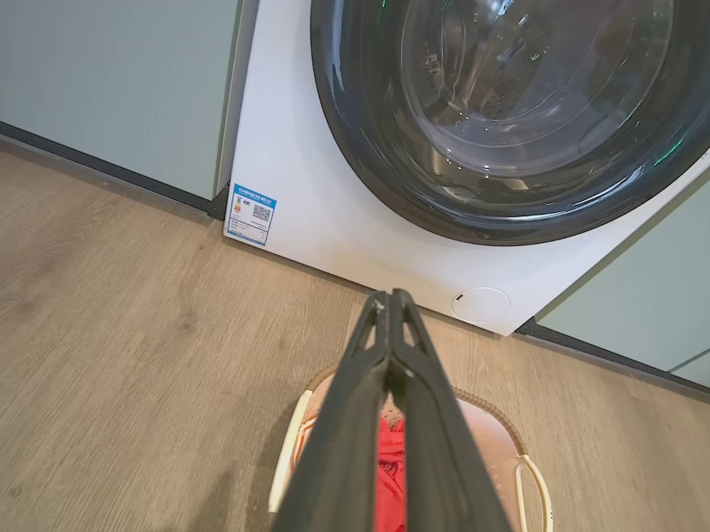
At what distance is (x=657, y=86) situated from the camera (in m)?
0.360

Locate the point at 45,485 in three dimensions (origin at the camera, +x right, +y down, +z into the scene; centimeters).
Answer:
(-32.8, 23.4, 40.9)

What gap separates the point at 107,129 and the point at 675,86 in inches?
29.92

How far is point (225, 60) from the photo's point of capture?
0.460 metres

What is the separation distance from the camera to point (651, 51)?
13.68 inches

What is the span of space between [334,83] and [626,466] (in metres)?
0.885

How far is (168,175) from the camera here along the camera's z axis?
2.014 feet

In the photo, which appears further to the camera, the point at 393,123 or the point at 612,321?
the point at 612,321

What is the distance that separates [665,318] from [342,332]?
0.656 metres

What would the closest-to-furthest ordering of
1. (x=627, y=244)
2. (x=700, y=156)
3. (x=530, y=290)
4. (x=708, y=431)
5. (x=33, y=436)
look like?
(x=700, y=156) < (x=33, y=436) < (x=627, y=244) < (x=530, y=290) < (x=708, y=431)

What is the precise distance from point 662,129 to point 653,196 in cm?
8.7

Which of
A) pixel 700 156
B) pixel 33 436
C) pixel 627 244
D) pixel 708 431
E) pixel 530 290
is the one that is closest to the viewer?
pixel 700 156

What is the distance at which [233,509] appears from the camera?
0.445 meters

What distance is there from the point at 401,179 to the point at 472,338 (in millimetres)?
417

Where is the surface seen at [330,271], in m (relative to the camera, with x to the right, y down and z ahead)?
(-0.045, 0.010, 0.695)

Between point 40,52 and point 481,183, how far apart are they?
61.8 centimetres

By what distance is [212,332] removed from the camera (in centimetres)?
58.3

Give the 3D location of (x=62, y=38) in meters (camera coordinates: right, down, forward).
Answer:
(-0.374, -0.292, 0.478)

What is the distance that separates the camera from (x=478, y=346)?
0.738m

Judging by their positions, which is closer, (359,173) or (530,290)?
(359,173)

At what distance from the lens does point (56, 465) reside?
42.4 cm

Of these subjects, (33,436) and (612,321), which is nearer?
(33,436)

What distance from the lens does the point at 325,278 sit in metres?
0.721
